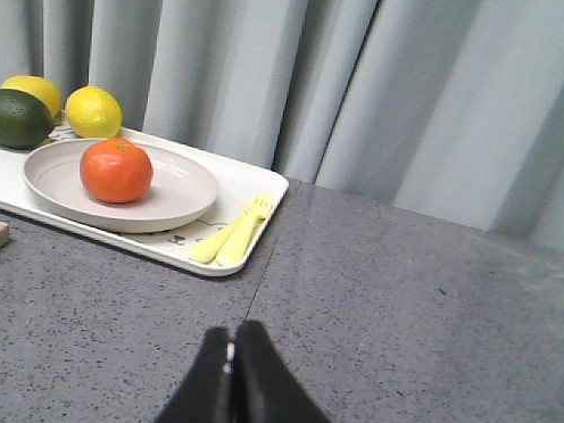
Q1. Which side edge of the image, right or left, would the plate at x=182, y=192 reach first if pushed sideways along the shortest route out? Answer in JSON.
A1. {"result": "left"}

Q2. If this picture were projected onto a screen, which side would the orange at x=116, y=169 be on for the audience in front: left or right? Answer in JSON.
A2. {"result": "left"}

